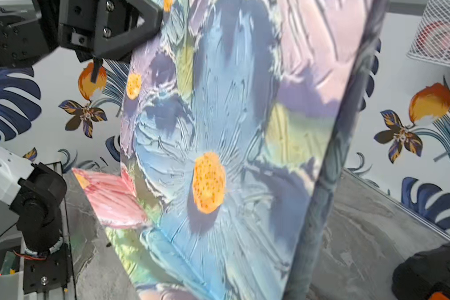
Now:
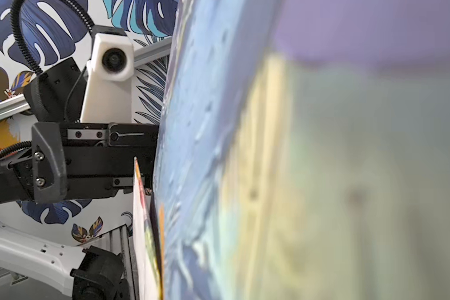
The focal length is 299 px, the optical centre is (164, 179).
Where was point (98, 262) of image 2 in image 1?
[46, 179]
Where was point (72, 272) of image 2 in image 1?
[20, 180]
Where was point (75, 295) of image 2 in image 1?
[15, 205]
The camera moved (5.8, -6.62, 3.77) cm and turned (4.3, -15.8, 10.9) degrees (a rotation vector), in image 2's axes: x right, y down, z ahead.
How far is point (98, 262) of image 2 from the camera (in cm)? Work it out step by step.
Match in image 1: (46, 179)
Lens distortion: small, but non-square pixels can throw off triangulation
Depth: about 49.7 cm
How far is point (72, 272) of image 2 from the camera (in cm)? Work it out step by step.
Match in image 1: (20, 180)
Lens distortion: small, but non-square pixels can throw off triangulation
Depth: about 46.8 cm
